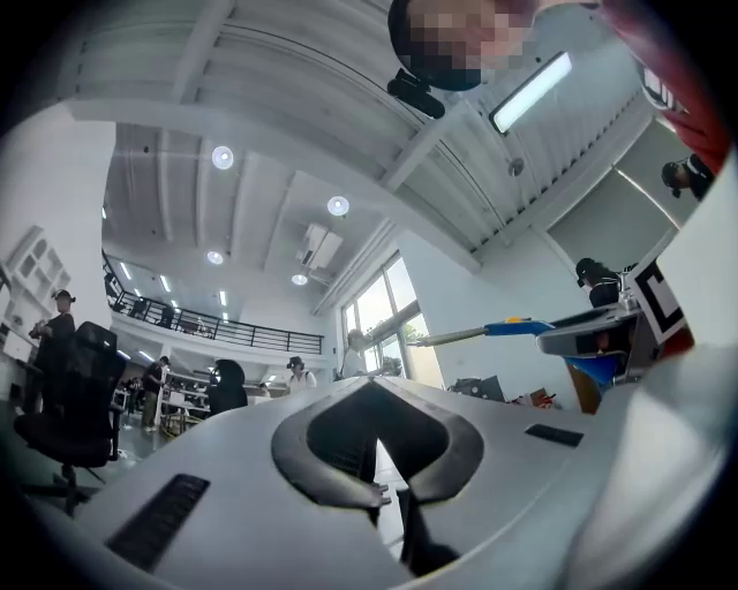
- closer one (point [526, 217], point [325, 289]): point [526, 217]
- farther item, point [379, 189] vs point [408, 353]: point [408, 353]
- point [398, 256] depth from viewpoint (feet): 19.0
- camera range gap point [512, 259] over point [445, 171] (feet): 2.4
